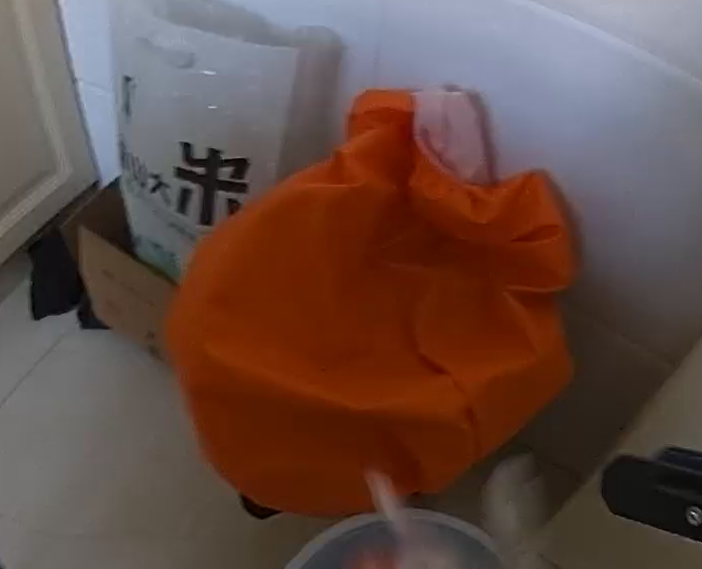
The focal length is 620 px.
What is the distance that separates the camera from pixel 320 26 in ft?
1.992

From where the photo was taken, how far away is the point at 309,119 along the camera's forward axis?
0.638 m

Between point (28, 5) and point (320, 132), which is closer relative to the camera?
point (320, 132)

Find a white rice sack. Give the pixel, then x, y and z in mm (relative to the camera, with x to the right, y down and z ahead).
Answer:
(194, 144), at (-163, -150, 644)

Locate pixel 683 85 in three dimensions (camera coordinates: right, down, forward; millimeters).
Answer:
(245, -167, 428)

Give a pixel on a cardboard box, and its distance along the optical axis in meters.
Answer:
(119,285), 0.875 meters

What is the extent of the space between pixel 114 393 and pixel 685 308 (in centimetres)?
77.8

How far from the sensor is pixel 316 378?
52.3 cm

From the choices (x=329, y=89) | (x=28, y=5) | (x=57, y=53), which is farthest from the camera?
(x=57, y=53)

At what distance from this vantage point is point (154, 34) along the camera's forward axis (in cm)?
59.3

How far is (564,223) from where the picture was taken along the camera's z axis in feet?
1.766

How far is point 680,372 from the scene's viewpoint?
1.452 feet

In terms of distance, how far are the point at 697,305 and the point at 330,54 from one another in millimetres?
432

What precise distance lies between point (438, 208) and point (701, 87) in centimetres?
24.2

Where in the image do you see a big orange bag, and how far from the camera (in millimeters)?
[372,325], 571 millimeters

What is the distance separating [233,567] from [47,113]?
0.740m

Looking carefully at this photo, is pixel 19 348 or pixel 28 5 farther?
pixel 19 348

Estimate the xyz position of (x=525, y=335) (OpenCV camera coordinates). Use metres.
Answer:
(0.148, 0.041, 0.527)

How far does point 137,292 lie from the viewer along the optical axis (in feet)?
2.811

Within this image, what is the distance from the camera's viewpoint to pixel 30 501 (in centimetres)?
79.5
